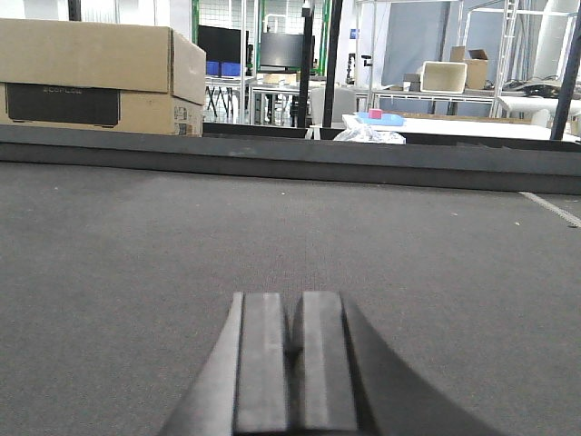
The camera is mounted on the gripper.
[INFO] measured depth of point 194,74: 102 cm
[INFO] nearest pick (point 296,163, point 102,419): Point 102,419
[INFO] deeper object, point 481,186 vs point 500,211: Point 481,186
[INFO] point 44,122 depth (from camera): 94 cm
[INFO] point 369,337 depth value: 10 cm
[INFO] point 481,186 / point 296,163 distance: 37 cm
